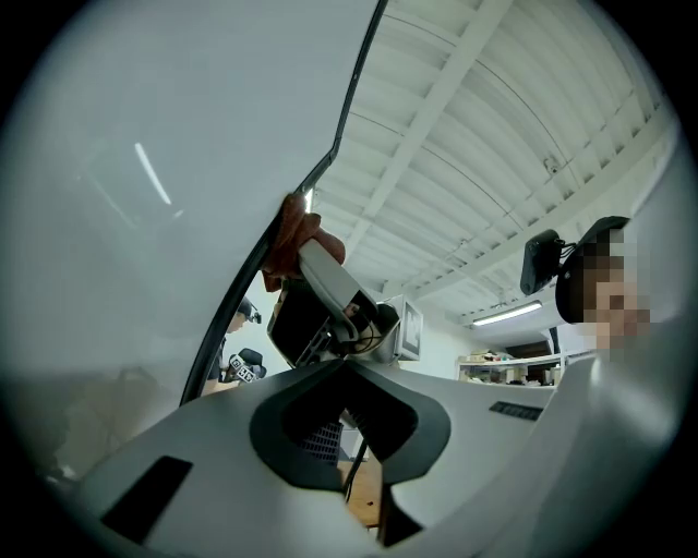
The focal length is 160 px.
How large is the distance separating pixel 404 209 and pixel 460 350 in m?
3.219

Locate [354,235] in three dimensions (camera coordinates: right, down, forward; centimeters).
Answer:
(10.2, -45.7, 185.6)

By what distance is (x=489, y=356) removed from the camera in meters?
2.434

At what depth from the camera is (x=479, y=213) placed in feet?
3.930

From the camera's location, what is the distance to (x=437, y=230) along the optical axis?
1.557 metres

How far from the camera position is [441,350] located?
2.710 meters

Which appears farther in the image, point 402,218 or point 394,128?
point 402,218

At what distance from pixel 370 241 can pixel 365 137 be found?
4.019 ft

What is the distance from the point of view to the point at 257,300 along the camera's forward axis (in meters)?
2.175

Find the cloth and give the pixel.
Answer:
[291, 235]

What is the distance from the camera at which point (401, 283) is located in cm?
280.2

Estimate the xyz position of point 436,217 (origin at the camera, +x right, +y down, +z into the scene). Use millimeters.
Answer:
(878, -565, 1430)

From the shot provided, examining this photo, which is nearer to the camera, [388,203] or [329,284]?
[329,284]

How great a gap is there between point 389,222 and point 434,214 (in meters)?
0.470

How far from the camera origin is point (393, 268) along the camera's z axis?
8.060 ft

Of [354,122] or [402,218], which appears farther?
[402,218]

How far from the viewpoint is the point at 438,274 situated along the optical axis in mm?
2231

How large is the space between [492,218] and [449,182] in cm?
56.9
